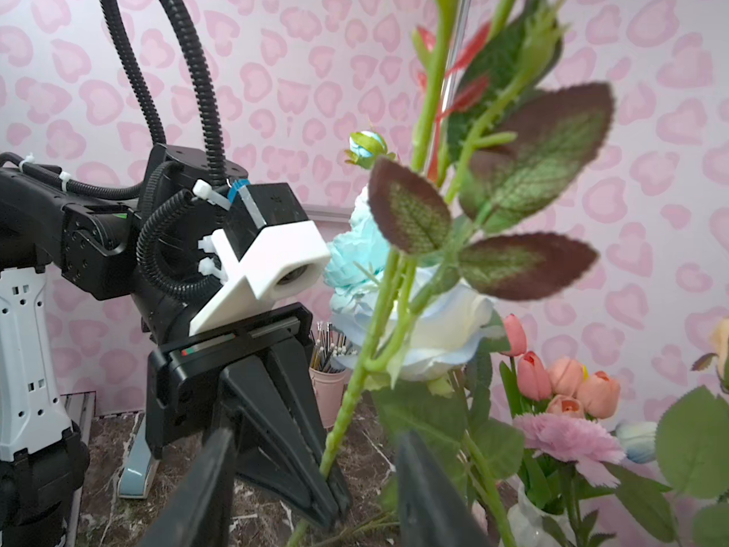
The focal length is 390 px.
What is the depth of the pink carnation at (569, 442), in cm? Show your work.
True span ≈ 3.3 cm
Edges: (560, 460), (583, 419)
Span in pixels = √((583 - 560)² + (460 - 419)²) = 47 px
Distance from the camera = focal length · true span / span in pixels = 390 · 3.3 / 47 = 27.4 cm
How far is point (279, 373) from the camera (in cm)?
20.3
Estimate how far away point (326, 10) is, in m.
0.82
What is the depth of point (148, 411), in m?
0.20
